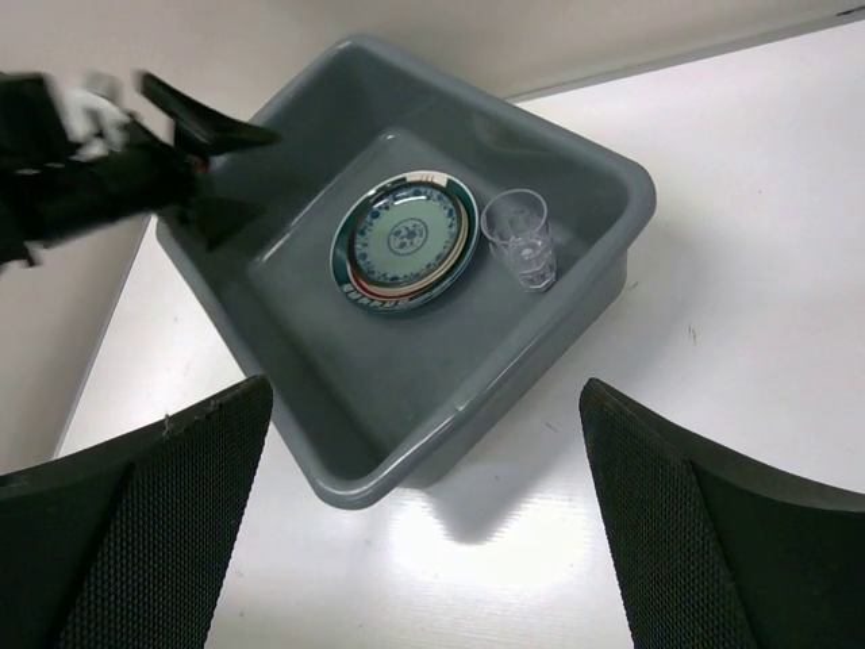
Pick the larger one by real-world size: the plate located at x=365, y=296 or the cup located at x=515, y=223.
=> plate
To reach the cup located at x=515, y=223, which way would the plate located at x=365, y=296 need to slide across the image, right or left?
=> right
